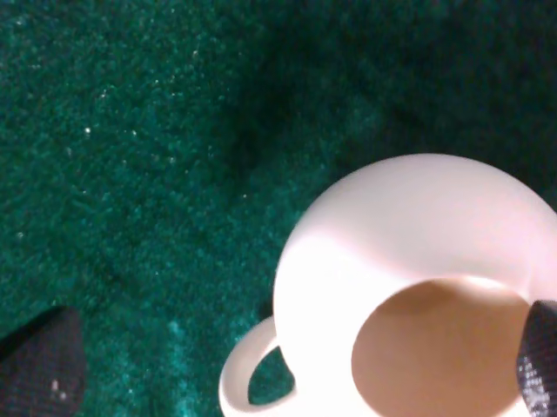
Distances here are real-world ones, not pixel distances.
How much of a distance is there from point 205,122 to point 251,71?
0.022m

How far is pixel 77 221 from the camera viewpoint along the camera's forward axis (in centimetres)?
18.1

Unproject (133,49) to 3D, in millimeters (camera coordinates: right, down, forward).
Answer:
(-45, -48, 168)

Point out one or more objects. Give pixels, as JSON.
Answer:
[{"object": "loop handle", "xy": [252, 383]}]

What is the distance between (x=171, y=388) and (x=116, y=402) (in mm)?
21

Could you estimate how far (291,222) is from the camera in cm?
17.9

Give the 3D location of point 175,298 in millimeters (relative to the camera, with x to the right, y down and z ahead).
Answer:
(-36, 33, 186)

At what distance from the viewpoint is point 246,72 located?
6.61 inches

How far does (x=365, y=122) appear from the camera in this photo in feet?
0.558

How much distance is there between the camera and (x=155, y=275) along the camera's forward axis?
0.185 m

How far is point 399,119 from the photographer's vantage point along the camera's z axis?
0.170 metres

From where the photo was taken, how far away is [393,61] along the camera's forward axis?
0.166 m

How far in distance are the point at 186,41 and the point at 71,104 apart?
43 millimetres

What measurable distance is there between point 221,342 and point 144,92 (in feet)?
0.296

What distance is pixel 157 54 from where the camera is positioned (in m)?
0.168
